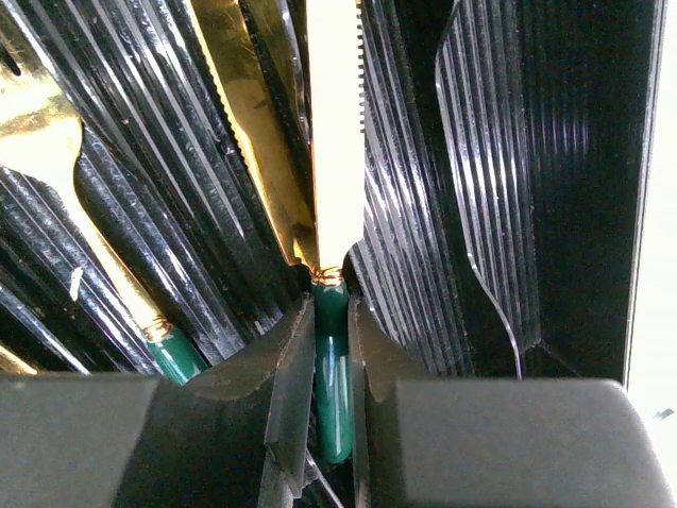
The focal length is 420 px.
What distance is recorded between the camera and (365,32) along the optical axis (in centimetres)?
11.8

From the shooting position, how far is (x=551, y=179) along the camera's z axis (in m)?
0.157

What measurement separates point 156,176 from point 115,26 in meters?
0.037

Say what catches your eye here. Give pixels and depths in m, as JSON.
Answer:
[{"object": "black tray", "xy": [594, 158], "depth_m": 0.135}, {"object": "knife", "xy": [338, 127], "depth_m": 0.111}]

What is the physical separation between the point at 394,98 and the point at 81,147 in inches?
3.50

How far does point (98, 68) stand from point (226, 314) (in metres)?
0.079

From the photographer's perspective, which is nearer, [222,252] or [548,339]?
[222,252]

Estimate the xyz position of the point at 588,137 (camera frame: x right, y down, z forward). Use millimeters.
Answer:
(82, -38, 133)

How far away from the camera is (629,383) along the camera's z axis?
175 millimetres

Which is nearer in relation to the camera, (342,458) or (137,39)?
(137,39)

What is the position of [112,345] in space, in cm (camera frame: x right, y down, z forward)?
(-7.0, 2.8, 13.0)

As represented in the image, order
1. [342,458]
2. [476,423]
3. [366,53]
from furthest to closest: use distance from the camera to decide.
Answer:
[342,458]
[366,53]
[476,423]

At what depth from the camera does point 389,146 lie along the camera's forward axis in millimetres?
136

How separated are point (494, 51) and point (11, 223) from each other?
0.495 feet

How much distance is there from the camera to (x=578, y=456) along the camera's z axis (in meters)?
0.030

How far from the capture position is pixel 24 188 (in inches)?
4.13

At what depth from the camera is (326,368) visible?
0.453ft

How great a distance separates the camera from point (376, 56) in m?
0.123
